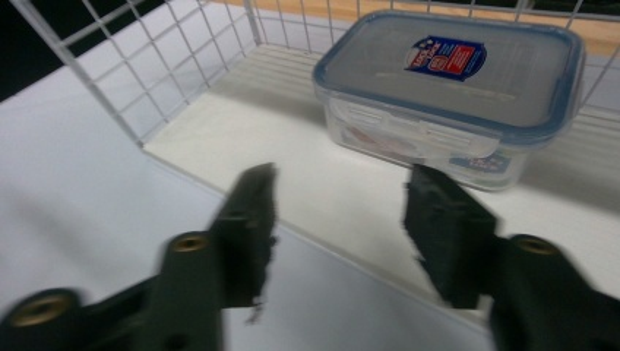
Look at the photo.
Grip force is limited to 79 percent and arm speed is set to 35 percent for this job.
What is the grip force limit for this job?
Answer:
79 percent
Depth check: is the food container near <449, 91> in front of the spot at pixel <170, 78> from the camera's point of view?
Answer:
yes
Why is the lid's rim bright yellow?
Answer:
The lid's rim is not yellow; it is blue.
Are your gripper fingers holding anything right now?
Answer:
No, they are empty.
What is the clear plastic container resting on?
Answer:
It is resting on a white shelf surface with wire mesh around it.
